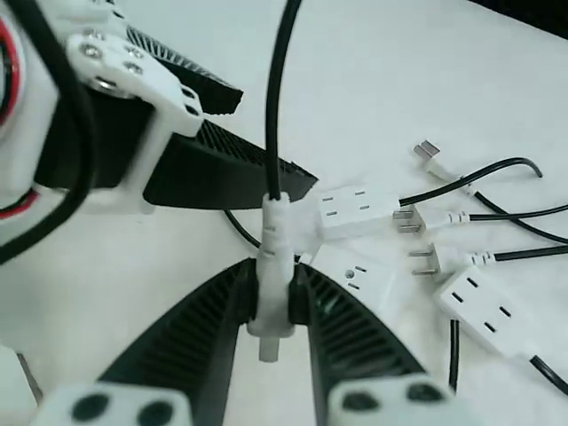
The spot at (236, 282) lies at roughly 11.7 centimetres from the camera.
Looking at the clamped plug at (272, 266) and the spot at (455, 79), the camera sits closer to the clamped plug at (272, 266).
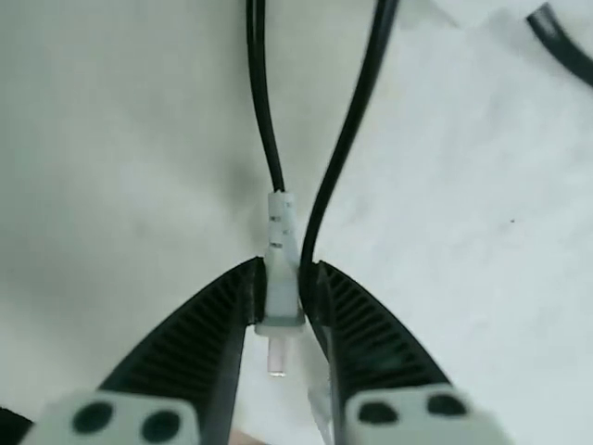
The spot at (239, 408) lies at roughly 18.6 centimetres from the camera.
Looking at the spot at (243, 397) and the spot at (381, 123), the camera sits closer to the spot at (381, 123).
